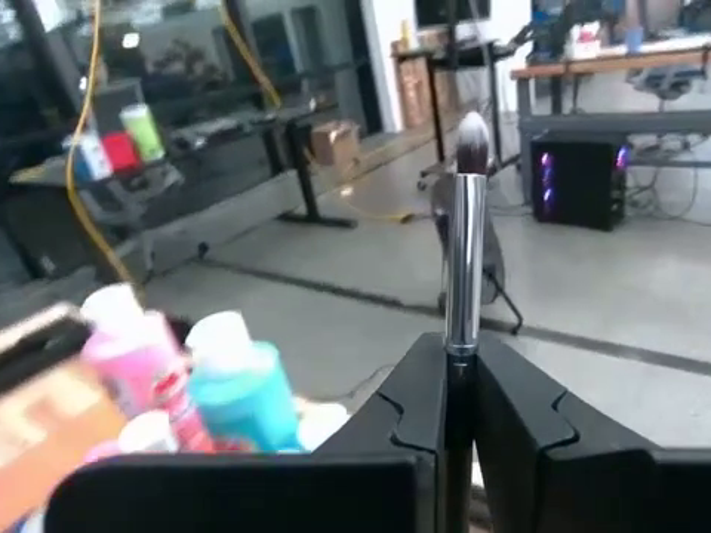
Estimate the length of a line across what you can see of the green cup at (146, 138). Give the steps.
Actual size ≈ 24.2 cm
Edge pixels: (130, 105), (157, 159)
Size in the image = √((157 - 130)² + (159 - 105)²) = 60 px
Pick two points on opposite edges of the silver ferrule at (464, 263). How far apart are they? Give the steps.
Actual size ≈ 3.5 cm
Edge pixels: (461, 354), (468, 175)
Size in the image = √((468 - 461)² + (354 - 175)²) = 179 px
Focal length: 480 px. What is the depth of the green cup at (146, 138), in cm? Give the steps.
Distance = focal length · actual size / size in the image = 480 · 24.2 / 60 = 193.6 cm
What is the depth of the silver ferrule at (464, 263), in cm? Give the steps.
Distance = focal length · actual size / size in the image = 480 · 3.5 / 179 = 9.4 cm
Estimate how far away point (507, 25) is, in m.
3.107
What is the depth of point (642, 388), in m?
1.497
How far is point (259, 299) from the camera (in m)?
2.397
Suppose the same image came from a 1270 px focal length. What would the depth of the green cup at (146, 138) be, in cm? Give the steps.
Distance = focal length · actual size / size in the image = 1270 · 24.2 / 60 = 512.2 cm
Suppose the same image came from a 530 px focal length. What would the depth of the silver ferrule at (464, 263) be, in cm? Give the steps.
Distance = focal length · actual size / size in the image = 530 · 3.5 / 179 = 10.4 cm
